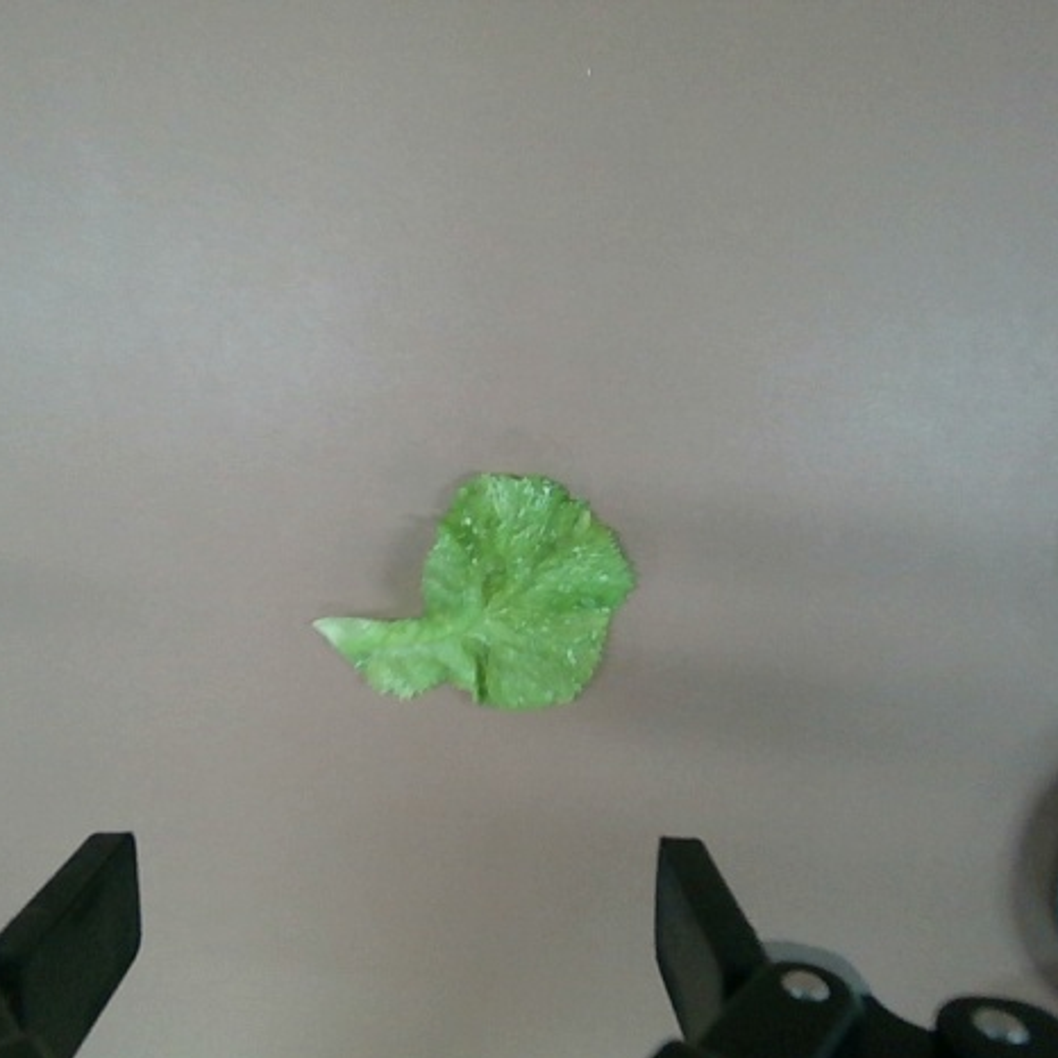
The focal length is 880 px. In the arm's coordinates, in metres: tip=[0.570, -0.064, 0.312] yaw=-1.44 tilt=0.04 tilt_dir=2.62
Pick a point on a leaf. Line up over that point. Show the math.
Leaf: at (502, 595)
Going straight down, the gripper lands at: (449, 597)
Offset right in the picture ≈ 0.028 m
Offset up in the picture ≈ 0.000 m
Picture right, in the arm's axes = (cos(yaw), sin(yaw)) = (cos(-1.44), sin(-1.44)) = (0.130, -0.991)
Picture up, in the arm's axes = (-sin(yaw), cos(yaw)) = (0.991, 0.130)
Move = offset right · picture right + offset up · picture up = 0.028 · (0.130, -0.991) + 0.000 · (0.991, 0.130) = (0.004, -0.028) m
New position = tip + move = (0.570, -0.064) + (0.004, -0.028) = (0.574, -0.092) m
Length of the move = √(0.004² + (-0.028)²) = 0.028 m
Already lined up (within 0.02 m)? 0.028 ≥ 0.02, so no
